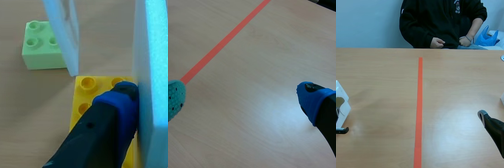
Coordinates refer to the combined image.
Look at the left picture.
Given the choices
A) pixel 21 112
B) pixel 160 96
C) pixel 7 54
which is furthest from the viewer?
pixel 7 54

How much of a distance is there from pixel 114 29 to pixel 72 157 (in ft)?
0.567

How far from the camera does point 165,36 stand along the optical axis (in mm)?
87

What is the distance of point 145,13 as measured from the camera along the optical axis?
96 millimetres

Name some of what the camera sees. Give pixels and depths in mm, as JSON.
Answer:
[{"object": "green brick", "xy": [43, 44], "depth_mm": 202}, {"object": "yellow brick", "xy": [81, 97], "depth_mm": 177}]

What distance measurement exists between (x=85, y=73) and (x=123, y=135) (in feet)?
0.372

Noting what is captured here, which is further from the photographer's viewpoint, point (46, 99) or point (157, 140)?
point (46, 99)

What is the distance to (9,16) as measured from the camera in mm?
249

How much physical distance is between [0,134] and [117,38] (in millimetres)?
112

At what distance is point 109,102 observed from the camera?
10.6 centimetres

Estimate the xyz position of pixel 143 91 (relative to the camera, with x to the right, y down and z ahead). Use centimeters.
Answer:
(2.1, 0.3, 10.2)

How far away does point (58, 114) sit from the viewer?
0.658ft

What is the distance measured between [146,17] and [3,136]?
0.137 meters

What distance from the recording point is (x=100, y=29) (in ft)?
0.778

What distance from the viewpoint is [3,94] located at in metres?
0.212

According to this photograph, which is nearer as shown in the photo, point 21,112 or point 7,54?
point 21,112

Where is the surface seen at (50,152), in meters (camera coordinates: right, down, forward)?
(-0.021, 0.043, 0.188)

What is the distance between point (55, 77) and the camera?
0.706ft
